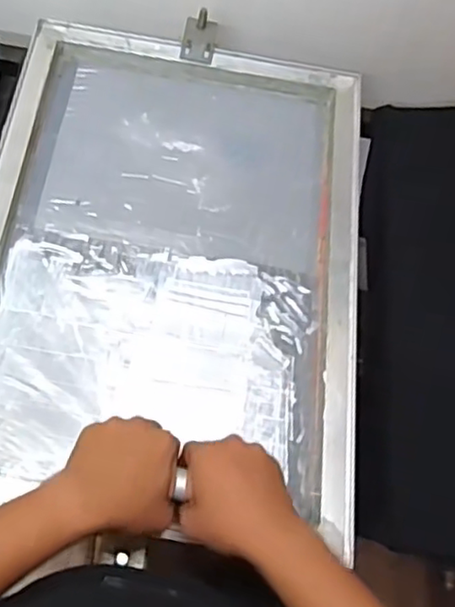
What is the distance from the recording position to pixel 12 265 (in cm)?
74.0

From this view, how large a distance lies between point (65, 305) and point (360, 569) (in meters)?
1.095

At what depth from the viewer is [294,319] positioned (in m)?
0.780

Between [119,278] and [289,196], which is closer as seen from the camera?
[119,278]

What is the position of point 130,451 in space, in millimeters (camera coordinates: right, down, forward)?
(-82, 125, 526)

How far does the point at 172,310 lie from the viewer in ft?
2.490

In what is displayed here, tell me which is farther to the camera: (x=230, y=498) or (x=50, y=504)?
(x=230, y=498)

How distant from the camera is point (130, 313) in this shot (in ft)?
2.449

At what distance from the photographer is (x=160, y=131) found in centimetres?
87.2

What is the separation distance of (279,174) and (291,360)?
0.266 metres

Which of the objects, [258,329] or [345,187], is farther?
[345,187]

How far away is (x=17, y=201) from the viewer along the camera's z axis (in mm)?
779

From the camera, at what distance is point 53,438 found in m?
0.665

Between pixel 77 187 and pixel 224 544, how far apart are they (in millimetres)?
488

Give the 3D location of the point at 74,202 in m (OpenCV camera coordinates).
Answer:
(-0.195, -0.128, 0.793)

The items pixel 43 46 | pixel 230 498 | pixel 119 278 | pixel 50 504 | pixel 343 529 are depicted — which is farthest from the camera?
pixel 43 46

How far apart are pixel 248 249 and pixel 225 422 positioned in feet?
0.744

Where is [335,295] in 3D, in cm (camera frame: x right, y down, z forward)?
(12.8, -0.9, 78.3)

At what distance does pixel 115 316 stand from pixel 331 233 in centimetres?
29.2

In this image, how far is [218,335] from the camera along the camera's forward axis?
756 millimetres

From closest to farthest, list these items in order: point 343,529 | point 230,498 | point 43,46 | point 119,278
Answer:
1. point 230,498
2. point 343,529
3. point 119,278
4. point 43,46

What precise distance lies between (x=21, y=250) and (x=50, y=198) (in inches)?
3.30

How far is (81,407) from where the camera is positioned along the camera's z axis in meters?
0.687
